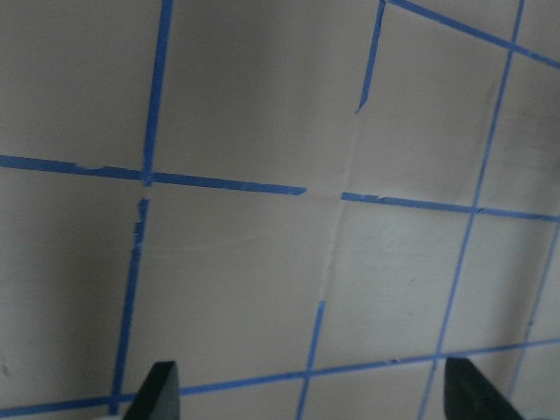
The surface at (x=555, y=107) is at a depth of 0.71 m.
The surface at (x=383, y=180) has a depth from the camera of 0.57 m.
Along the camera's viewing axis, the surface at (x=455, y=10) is 0.57 m out.
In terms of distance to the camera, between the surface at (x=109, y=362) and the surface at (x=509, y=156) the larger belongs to the surface at (x=509, y=156).
